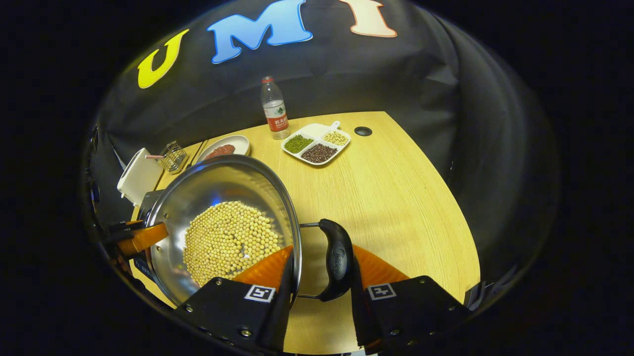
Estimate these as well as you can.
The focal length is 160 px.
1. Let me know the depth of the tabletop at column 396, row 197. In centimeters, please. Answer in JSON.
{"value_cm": 28.6}
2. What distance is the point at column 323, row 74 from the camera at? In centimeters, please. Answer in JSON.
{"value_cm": 41.4}
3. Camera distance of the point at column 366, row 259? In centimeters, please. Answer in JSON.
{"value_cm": 10.4}
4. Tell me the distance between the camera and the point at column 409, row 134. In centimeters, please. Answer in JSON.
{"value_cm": 54.4}
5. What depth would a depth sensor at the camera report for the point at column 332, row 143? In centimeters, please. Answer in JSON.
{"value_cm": 40.5}
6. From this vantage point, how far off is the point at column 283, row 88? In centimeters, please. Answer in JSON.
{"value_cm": 44.4}
